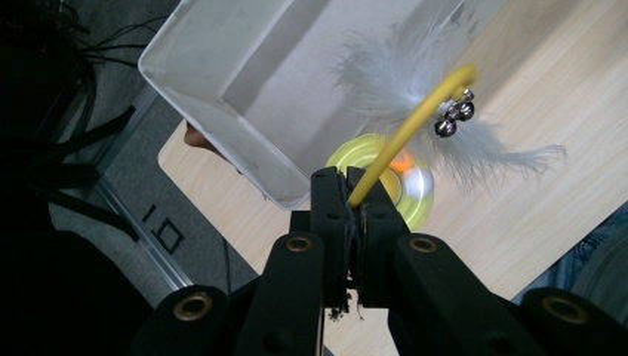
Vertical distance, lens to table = 52 centimeters.
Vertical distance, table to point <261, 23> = 3 centimeters.
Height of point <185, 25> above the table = 16 centimeters.
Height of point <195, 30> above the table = 14 centimeters.
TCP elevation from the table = 41 centimeters.
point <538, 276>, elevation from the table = 0 centimeters.
